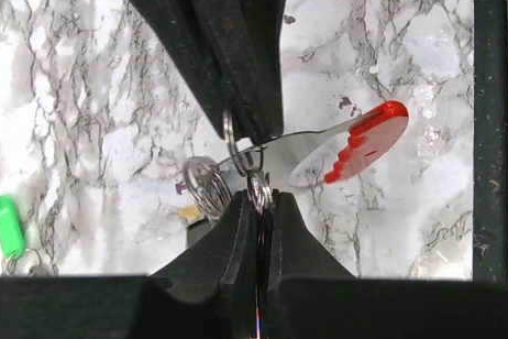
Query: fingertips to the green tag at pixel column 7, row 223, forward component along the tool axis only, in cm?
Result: 7.9 cm
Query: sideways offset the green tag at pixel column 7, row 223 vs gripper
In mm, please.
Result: left: 200 mm
